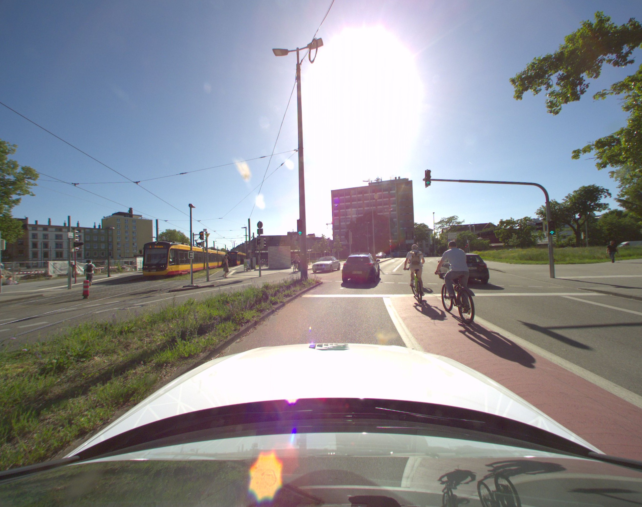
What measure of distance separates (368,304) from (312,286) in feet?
13.3

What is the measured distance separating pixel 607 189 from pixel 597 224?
169 ft

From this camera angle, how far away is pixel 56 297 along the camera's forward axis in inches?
463

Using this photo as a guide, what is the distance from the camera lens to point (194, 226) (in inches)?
528

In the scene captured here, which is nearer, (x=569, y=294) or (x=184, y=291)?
(x=569, y=294)

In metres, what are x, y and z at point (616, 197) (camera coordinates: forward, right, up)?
(11.40, 13.81, 2.55)

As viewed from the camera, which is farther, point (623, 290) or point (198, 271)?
point (198, 271)

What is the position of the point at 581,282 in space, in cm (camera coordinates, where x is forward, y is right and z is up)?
(1091, 1162, -138)

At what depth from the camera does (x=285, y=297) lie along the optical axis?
7.97 meters

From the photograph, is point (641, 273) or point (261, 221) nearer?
point (641, 273)

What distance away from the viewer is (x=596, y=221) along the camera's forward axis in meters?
71.2

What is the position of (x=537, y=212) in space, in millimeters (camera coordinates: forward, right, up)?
(45412, 40092, 7451)

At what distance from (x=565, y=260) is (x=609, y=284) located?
48.9 feet

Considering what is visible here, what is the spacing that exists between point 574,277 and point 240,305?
1656 centimetres

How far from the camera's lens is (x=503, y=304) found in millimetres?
6912

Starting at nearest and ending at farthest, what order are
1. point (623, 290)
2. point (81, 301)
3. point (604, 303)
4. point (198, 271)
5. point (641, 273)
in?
point (604, 303) → point (623, 290) → point (81, 301) → point (641, 273) → point (198, 271)

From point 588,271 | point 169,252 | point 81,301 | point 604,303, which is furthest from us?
point 169,252

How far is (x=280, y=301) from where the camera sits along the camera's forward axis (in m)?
7.25

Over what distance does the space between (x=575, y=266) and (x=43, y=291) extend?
115 feet

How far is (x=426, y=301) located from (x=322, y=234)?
43.0 m

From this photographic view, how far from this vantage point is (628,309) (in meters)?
6.15

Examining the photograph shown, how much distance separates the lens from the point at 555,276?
13.2 meters

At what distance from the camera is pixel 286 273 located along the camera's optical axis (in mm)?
22541
